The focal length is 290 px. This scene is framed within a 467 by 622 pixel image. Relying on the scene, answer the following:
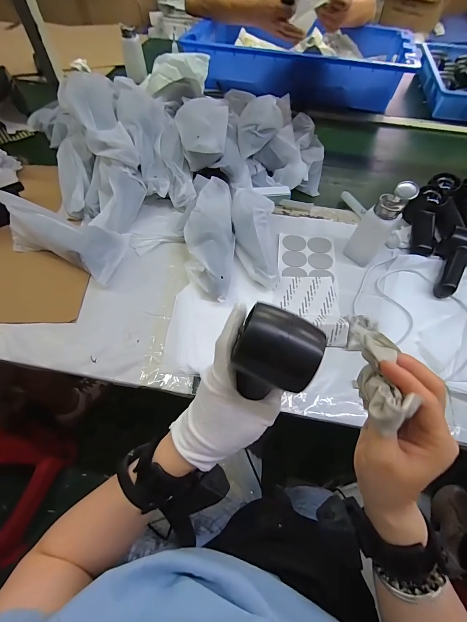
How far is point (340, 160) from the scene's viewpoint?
104.2 centimetres

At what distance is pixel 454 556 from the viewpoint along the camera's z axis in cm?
88.5

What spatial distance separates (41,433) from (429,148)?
5.829 feet

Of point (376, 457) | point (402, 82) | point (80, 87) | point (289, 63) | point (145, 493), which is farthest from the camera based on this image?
point (402, 82)

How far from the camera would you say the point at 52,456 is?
100.8 cm

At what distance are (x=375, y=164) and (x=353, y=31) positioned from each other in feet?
1.61

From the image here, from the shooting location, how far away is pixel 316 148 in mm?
686

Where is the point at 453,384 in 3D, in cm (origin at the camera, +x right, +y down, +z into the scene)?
(33.9, 11.3, 44.4)

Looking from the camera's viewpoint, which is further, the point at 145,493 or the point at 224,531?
the point at 224,531

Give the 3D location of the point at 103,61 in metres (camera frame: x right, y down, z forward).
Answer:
(-0.499, -0.957, 1.107)

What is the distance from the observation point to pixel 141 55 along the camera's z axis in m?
0.98

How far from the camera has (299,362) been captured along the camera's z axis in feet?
0.71

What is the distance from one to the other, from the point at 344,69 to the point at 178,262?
0.76 meters

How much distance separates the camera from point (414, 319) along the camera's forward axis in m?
0.50

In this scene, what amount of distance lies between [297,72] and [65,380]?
48.36 inches

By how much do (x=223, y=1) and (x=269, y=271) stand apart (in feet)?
3.55

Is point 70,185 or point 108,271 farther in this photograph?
point 70,185

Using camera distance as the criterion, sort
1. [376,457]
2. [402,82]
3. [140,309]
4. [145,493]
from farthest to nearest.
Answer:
[402,82], [140,309], [145,493], [376,457]

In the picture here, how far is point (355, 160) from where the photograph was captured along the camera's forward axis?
1.03m

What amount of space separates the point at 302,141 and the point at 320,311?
43.4 centimetres

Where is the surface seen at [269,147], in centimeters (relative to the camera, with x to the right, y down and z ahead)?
(7.7, -35.6, 62.8)

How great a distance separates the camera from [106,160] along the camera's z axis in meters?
0.58

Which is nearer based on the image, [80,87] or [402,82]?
[80,87]
